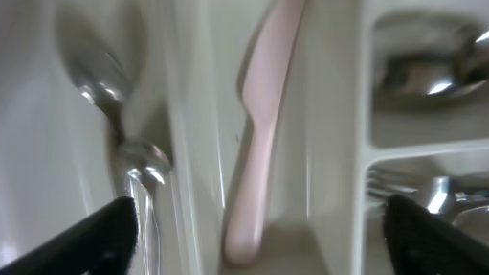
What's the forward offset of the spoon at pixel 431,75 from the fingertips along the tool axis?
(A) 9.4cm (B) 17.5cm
(A) 9.4cm
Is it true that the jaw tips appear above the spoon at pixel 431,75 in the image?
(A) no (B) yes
(A) no
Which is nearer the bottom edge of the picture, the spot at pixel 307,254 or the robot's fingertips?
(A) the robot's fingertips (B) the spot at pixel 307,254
(B) the spot at pixel 307,254
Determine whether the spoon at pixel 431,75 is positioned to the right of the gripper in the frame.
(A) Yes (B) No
(A) Yes
